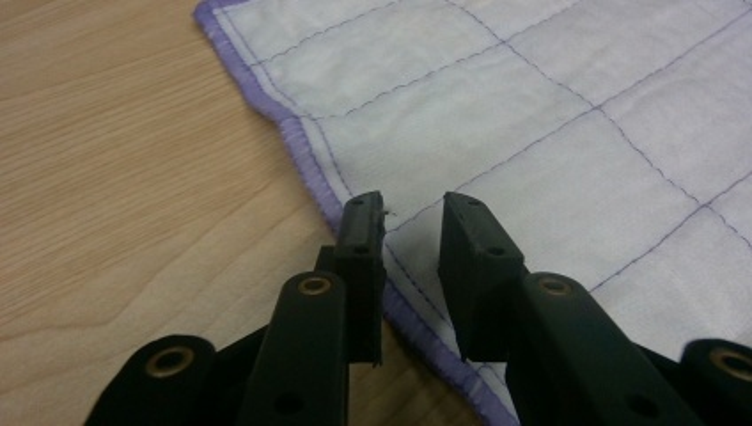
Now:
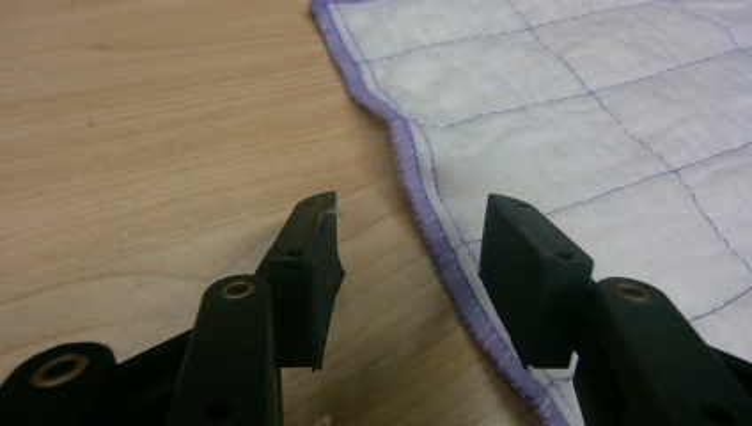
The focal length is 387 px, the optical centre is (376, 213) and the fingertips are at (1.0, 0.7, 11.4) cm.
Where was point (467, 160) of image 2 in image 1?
[369, 146]
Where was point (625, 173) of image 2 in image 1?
[544, 121]
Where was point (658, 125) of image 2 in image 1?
[577, 61]
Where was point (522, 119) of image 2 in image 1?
[428, 88]
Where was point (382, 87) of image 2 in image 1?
[279, 87]
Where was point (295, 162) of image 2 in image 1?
[186, 181]
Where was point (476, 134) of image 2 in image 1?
[378, 114]
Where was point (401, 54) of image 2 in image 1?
[296, 46]
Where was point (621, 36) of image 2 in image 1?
out of view
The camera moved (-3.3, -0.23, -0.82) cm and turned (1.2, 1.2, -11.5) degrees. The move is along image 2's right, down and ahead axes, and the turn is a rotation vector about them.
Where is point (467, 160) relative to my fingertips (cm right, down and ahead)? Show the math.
In image 1: (369, 146)
Lens distortion: small
Corrected for the turn = (369, 146) rotated by (-1.2, -1.2, 11.5) degrees = (374, 153)
Disparity in x = 374 - 467 = -93 px
Pixels from centre = 374 - 376 = -2 px
Depth = (focal length × move right - pixels from centre × move ahead) / disparity = (387 × (-3.3) - (-2) × (-0.82)) / (-93) = (-1277.1 - 1.64) / (-93) = -1278.74 / (-93) = 13.7 cm
Right of the camera = (x - centre x) × depth / focal length = (467 - 376) × 13.7 / 387 = 3.2 cm
Down from the camera = (y - centre y) × depth / focal length = (160 - 213) × 13.7 / 387 = -1.9 cm
Offset = (right, down, depth) - fingertips = (3.2, -1.9, 13.7) - (1.0, 0.7, 11.4) = (2.2, -2.6, 2.3) cm
Between the fingers? no
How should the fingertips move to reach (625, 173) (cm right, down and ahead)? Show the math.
In image 1: (544, 121)
Lens distortion: small
Corrected for the turn = (544, 121) rotated by (-1.2, -1.2, 11.5) degrees = (548, 164)
Disparity in x = 548 - 625 = -77 px
Pixels from centre = 548 - 376 = 172 px
Depth = (focal length × move right - pixels from centre × move ahead) / disparity = (387 × (-3.3) - 172 × (-0.82)) / (-77) = (-1277.1 - (-141.04)) / (-77) = -1136.06 / (-77) = 14.8 cm
Right of the camera = (x - centre x) × depth / focal length = (625 - 376) × 14.8 / 387 = 9.5 cm
Down from the camera = (y - centre y) × depth / focal length = (173 - 213) × 14.8 / 387 = -1.5 cm
Offset = (right, down, depth) - fingertips = (9.5, -1.5, 14.8) - (1.0, 0.7, 11.4) = (8.5, -2.2, 3.4) cm
Between the fingers? no
